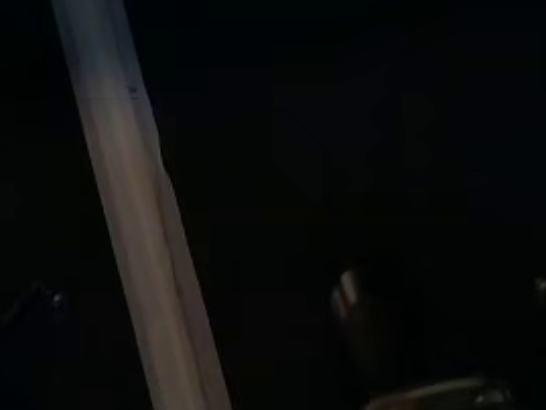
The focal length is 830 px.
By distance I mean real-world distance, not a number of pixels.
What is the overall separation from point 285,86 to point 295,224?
4.38 inches

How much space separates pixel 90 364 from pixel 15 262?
0.347 feet

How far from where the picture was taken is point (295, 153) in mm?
668

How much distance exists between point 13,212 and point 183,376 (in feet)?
0.648

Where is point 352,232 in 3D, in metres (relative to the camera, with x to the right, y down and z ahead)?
(0.062, 0.022, 0.668)

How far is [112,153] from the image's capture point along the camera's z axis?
0.673 m

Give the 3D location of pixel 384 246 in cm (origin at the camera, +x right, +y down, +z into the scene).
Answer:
(8.8, 3.3, 66.7)

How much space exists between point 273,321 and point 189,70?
215 mm

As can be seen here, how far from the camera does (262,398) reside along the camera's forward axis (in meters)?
0.678

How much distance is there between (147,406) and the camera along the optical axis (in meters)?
0.682

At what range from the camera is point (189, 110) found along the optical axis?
670 millimetres

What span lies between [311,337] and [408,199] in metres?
0.135

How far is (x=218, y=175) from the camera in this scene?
0.671 metres

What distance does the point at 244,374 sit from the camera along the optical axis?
67.8cm

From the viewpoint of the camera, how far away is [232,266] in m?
0.674

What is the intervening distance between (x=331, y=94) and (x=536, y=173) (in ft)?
0.563

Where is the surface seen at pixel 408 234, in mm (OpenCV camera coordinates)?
(107, 23, 666)

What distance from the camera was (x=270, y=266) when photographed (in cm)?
67.2
